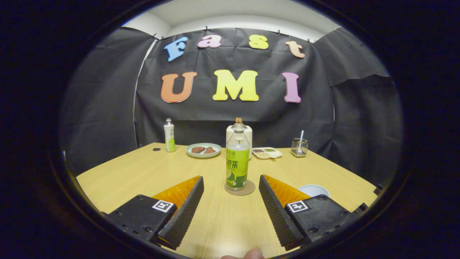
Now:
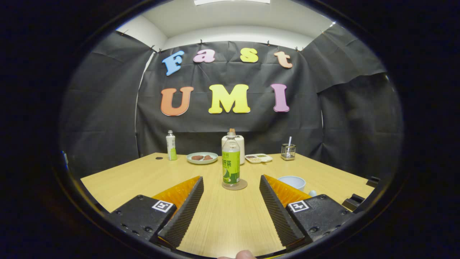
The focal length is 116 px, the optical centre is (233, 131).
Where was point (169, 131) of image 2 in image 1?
[168, 120]
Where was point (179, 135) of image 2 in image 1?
[180, 123]
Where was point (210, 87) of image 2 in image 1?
[215, 72]
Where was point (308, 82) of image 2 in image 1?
[321, 74]
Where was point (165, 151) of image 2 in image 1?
[163, 141]
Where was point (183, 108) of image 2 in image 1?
[185, 94]
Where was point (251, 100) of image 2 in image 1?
[260, 87]
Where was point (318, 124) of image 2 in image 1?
[330, 119]
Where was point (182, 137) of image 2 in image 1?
[182, 126]
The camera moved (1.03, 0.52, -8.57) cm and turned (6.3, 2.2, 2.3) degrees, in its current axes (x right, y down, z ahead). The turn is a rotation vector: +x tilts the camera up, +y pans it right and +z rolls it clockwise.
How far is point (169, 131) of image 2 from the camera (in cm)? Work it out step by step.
In image 1: (168, 120)
Lens distortion: too large to triangulate
Depth ≈ 64.5 cm
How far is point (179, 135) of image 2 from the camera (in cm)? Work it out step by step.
In image 1: (180, 123)
Lens distortion: small
Corrected for the turn = (180, 123) rotated by (-6.3, -2.2, -2.3) degrees = (175, 138)
Parallax in x = 175 − 179 = -4 px, too small to triangulate
Depth ≈ 86.4 cm
